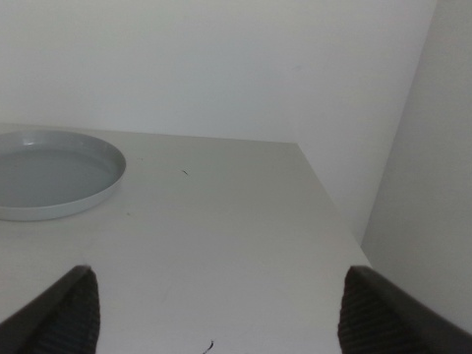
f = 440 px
Tell me the sideways offset of the grey bowl @ x=29, y=175 relative to the end effector. I need it in cm. A rough figure will do. Answer in JSON. Positive means right. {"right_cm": -20}
Tell me whether the jaws would still fall short of the grey bowl @ x=29, y=175 once pushed 20 cm along their axis. Answer in JSON. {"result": true}
